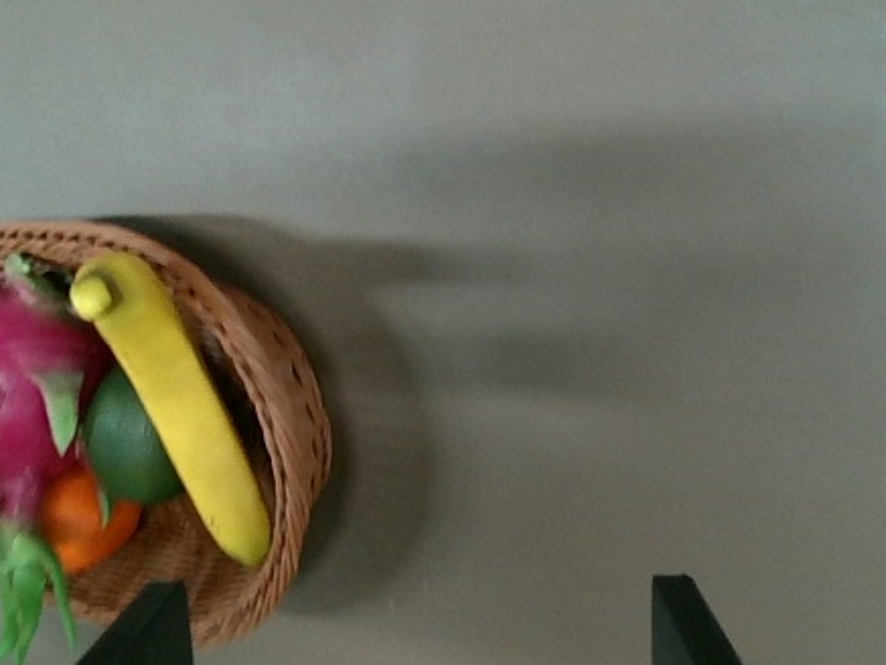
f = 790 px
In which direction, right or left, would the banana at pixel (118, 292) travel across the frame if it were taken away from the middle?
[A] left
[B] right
A
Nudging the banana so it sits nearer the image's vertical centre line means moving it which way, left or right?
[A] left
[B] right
B
